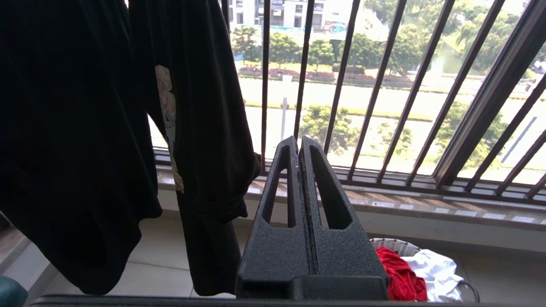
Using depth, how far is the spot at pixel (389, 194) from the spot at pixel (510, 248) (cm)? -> 62
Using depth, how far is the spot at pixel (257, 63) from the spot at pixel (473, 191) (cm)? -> 103
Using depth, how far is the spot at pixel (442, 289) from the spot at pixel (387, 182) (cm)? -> 46
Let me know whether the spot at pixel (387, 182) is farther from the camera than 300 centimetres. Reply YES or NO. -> NO
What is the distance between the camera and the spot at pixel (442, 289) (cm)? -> 83
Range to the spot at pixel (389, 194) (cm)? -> 120
